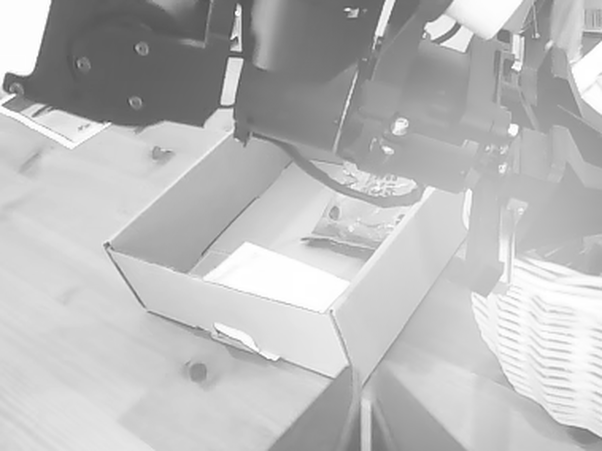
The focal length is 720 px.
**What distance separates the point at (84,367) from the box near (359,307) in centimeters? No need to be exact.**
approximately 23 centimetres

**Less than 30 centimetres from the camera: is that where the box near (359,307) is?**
nope

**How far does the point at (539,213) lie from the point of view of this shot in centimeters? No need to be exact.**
approximately 29 centimetres

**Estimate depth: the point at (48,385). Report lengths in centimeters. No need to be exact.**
approximately 52 centimetres

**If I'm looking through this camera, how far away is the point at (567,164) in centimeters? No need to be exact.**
approximately 28 centimetres

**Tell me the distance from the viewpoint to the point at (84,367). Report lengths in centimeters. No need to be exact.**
approximately 52 centimetres

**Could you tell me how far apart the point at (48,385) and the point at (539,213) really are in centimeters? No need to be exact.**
approximately 38 centimetres

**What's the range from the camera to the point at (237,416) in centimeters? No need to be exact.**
approximately 45 centimetres

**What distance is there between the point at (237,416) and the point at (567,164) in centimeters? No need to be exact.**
approximately 26 centimetres

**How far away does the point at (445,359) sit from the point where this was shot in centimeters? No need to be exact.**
approximately 43 centimetres

